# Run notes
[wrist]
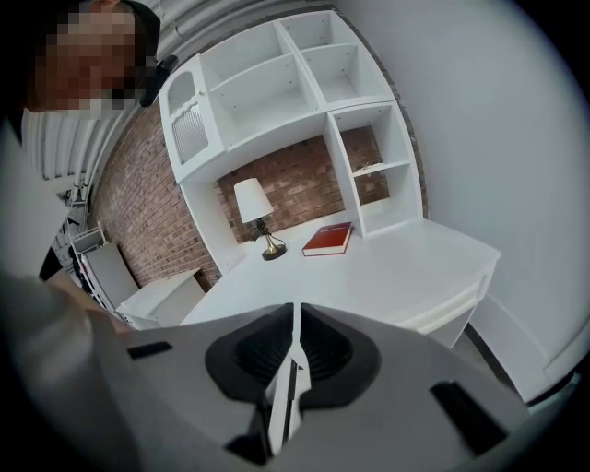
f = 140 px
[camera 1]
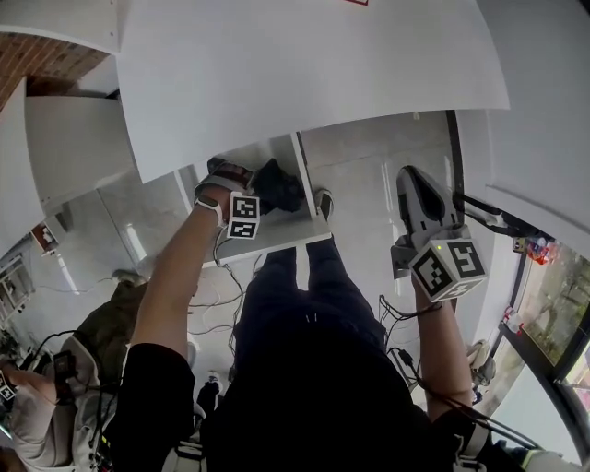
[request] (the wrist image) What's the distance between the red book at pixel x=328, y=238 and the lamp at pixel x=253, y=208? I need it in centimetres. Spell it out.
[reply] thirty-four centimetres
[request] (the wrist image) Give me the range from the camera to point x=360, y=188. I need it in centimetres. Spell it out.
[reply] seventy-six centimetres
